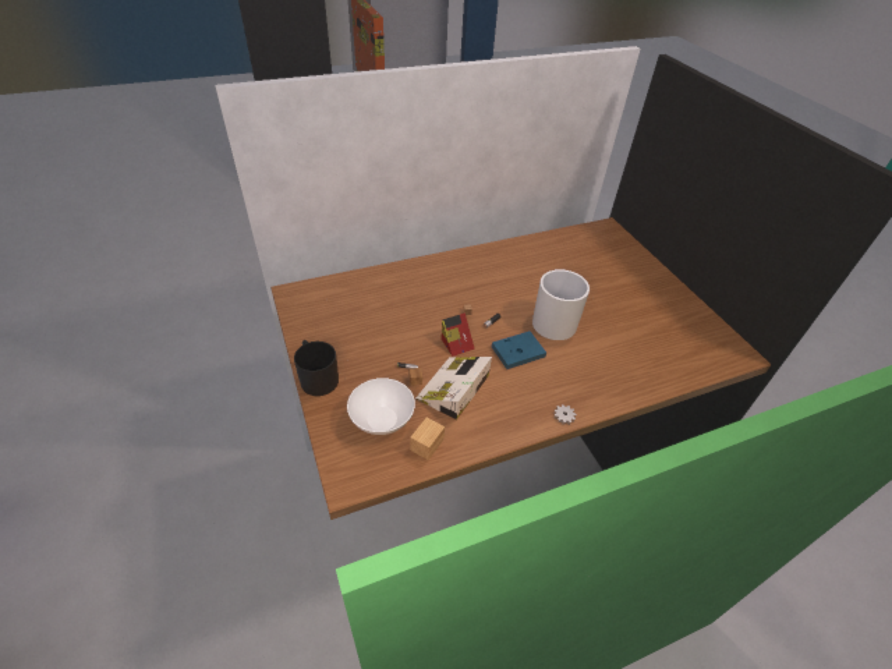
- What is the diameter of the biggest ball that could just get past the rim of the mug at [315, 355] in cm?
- 7.8 cm
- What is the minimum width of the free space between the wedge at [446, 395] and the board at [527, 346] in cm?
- 4.5 cm
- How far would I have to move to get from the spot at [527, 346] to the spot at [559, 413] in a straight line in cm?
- 18.4 cm
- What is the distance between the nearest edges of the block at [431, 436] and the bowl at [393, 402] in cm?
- 2.3 cm
